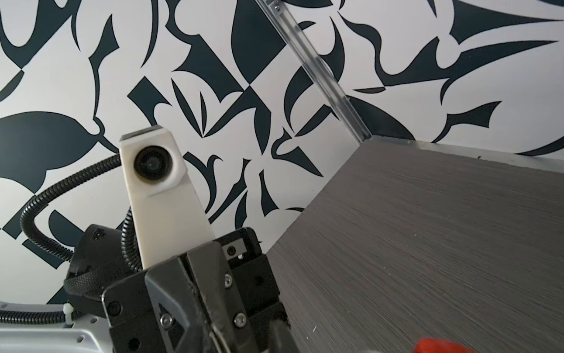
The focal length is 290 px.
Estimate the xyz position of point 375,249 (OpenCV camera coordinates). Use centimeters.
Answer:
(15.3, 11.6, 53.3)

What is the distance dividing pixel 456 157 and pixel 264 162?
0.395 meters

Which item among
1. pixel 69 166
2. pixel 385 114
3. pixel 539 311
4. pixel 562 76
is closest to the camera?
pixel 539 311

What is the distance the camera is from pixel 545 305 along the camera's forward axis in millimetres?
358

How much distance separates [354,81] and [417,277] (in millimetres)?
416

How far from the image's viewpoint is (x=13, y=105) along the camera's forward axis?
0.501 m

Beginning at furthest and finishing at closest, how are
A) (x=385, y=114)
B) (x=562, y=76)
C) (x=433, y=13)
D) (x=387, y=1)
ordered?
(x=385, y=114)
(x=387, y=1)
(x=433, y=13)
(x=562, y=76)

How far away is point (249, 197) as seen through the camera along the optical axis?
0.753 m

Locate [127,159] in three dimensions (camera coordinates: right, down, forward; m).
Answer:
(-0.088, -0.009, 0.155)

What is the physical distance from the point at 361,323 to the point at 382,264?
95 mm

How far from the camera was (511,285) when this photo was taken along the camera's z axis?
38.7 cm

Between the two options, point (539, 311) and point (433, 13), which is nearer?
point (539, 311)

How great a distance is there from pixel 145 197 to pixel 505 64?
47.8 cm

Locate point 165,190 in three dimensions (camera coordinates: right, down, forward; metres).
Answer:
(-0.070, 0.008, 0.164)

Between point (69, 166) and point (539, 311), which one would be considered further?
point (69, 166)

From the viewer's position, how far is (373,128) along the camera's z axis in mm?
791

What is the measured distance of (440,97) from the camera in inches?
21.59

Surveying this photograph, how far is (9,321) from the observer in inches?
9.88

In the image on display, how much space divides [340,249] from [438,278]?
0.573ft

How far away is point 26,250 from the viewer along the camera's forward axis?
560mm

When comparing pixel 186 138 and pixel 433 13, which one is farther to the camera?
pixel 186 138

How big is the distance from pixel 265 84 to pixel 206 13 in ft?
0.652

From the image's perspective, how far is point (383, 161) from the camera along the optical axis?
0.672 m
